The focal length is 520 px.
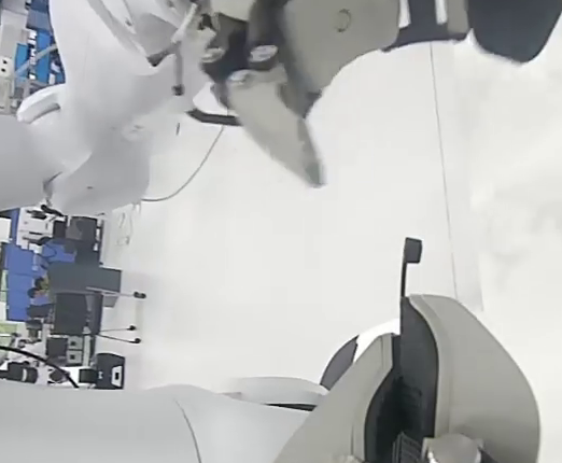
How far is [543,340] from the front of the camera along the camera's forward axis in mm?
292

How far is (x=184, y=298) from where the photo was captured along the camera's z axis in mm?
3372

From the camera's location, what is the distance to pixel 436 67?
1.585m

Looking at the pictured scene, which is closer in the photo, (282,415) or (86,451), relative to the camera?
(86,451)

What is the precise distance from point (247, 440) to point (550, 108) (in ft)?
1.155

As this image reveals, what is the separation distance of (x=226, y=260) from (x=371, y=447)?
109.46 inches

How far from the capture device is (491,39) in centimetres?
22.1

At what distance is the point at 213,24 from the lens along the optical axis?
0.759 ft

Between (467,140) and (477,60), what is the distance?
2.57 inches

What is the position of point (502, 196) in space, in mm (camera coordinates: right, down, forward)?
(161, -27, 354)

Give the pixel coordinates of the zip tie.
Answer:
(410, 256)

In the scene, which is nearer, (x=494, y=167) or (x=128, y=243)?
(x=494, y=167)

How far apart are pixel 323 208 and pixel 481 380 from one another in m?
1.962

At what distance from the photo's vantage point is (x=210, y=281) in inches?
118.17

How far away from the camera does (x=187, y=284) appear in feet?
10.962

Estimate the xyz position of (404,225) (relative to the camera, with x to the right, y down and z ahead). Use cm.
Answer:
(40.1, -2.2, 157.8)

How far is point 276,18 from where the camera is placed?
21.3 cm

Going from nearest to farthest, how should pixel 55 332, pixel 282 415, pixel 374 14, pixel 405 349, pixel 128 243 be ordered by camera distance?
pixel 405 349 < pixel 374 14 < pixel 282 415 < pixel 55 332 < pixel 128 243
